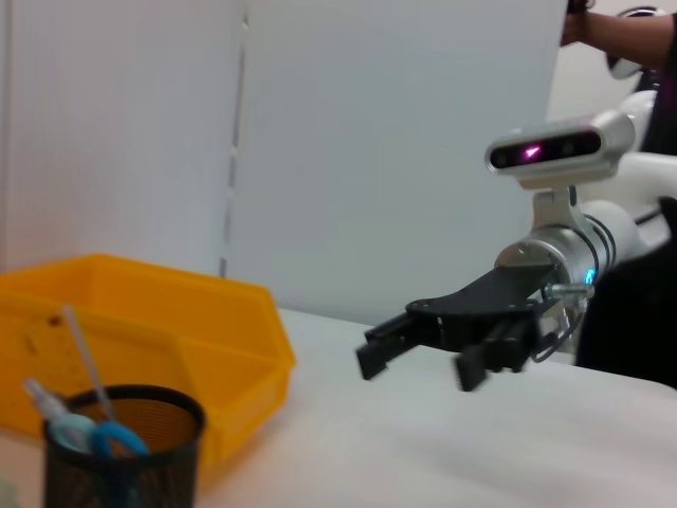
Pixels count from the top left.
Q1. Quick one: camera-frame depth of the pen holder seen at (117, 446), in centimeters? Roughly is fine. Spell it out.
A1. Thirty-three centimetres

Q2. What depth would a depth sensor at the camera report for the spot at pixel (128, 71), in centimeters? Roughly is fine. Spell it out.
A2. Sixty-three centimetres

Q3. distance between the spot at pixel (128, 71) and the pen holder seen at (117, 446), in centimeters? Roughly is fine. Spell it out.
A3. Forty-one centimetres

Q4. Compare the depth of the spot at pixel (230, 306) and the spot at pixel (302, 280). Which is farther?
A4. The spot at pixel (302, 280)

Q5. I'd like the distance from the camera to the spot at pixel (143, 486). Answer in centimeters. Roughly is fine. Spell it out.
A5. Thirty-two centimetres

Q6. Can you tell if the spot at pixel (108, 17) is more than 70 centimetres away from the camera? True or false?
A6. False

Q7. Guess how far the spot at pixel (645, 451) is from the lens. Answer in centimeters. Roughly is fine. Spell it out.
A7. Sixty centimetres

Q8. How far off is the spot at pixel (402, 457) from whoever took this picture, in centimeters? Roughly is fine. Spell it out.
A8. Fifty-four centimetres

